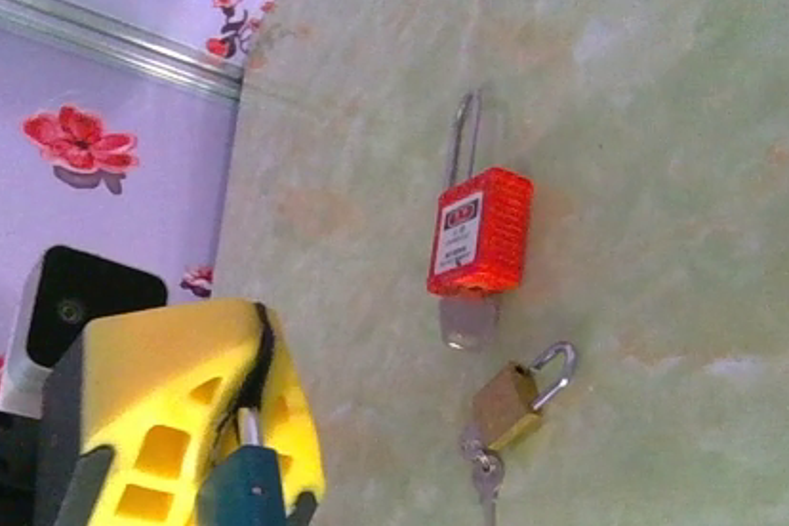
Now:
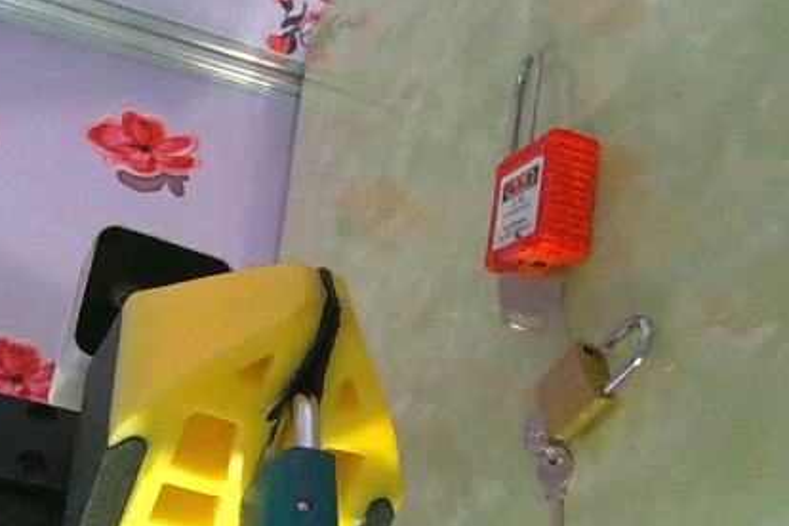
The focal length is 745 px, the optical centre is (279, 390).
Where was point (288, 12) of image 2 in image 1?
[229, 18]
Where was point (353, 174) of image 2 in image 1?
[294, 184]
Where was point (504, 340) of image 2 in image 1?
[442, 354]
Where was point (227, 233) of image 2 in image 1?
[164, 232]
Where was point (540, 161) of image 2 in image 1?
[479, 196]
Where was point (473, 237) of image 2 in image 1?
[413, 256]
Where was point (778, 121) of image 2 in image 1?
[684, 181]
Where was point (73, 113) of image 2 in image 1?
[8, 105]
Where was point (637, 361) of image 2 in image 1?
[562, 382]
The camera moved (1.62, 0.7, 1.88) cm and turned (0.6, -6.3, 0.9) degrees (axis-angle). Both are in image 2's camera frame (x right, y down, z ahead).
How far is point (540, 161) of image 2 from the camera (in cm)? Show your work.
In image 1: (479, 196)
Lens distortion: small
Without the rotation = (479, 196) rotated by (-0.6, 6.3, -0.9) degrees = (566, 194)
Parallax in y = 194 - 161 = 33 px
Pixels from centre = 194 - 390 = -196 px
Depth = (focal length * move down - pixels from centre * move ahead) / parallax = (745 * 0.7 - (-196) * 1.88) / 33 = (521.5 - (-368.48)) / 33 = 889.98 / 33 = 27.0 cm
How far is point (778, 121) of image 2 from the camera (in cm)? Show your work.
In image 1: (684, 181)
Lens distortion: small
Without the rotation = (684, 181) rotated by (-0.6, 6.3, -0.9) degrees = (792, 168)
Parallax in y = 168 - 121 = 47 px
Pixels from centre = 168 - 390 = -222 px
Depth = (focal length * move down - pixels from centre * move ahead) / parallax = (745 * 0.7 - (-222) * 1.88) / 47 = (521.5 - (-417.36)) / 47 = 938.86 / 47 = 20.0 cm
